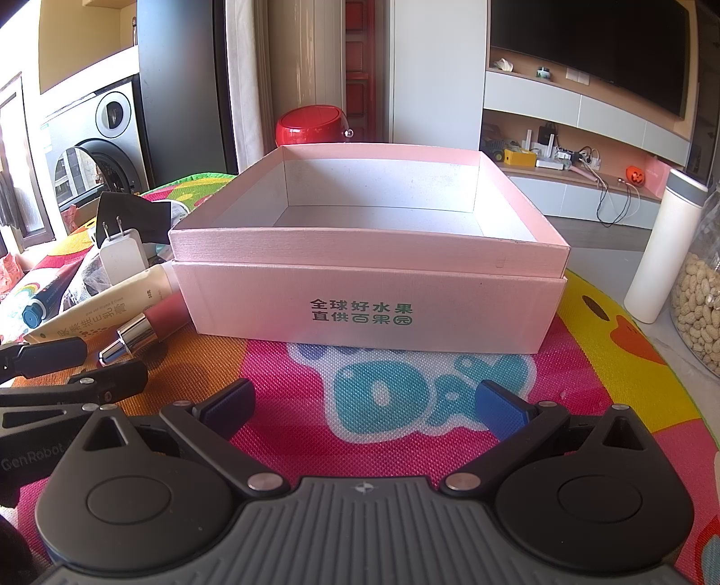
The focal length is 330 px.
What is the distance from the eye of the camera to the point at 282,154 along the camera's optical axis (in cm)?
29.7

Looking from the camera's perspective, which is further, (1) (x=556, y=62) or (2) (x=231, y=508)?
(1) (x=556, y=62)

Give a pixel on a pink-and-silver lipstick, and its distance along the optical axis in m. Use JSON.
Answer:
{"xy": [144, 328], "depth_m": 0.165}

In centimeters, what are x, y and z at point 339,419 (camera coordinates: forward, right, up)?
(14.6, -1.2, -5.2)

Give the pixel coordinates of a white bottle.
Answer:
(661, 252)

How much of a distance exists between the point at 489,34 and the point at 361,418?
172.2cm

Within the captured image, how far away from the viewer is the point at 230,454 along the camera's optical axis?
0.210 feet

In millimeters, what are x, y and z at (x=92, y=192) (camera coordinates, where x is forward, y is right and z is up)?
(972, -1105, 452)

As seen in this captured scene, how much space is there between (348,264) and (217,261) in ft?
0.214

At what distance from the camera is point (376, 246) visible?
14.3cm

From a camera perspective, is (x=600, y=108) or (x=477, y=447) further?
(x=600, y=108)

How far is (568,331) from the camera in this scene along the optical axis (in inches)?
7.44

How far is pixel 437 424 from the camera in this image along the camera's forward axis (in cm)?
14.3

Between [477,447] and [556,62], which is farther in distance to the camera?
[556,62]

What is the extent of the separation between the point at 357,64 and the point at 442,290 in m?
1.792

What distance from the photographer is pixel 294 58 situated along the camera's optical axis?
107.1cm

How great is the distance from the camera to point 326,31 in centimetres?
102.3

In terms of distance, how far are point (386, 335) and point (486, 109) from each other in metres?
1.689

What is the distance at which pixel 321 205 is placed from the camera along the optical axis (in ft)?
1.086
